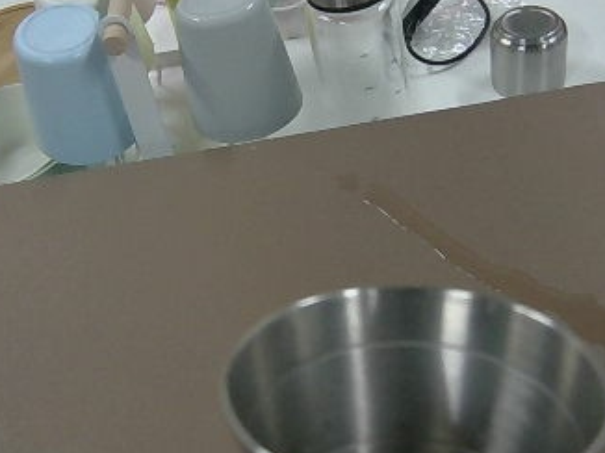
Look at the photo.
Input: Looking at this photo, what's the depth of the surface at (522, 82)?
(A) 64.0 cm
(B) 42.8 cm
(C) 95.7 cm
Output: (A) 64.0 cm
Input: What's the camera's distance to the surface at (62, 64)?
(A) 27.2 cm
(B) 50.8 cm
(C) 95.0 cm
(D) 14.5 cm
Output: (B) 50.8 cm
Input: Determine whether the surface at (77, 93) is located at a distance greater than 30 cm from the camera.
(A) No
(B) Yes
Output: (B) Yes
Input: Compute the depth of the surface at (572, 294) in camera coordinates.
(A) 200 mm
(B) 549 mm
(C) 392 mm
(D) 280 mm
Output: (C) 392 mm
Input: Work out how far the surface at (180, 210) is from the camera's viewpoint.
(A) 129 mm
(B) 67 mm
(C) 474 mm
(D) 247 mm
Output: (C) 474 mm
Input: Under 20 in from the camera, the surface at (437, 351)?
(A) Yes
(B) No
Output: (A) Yes
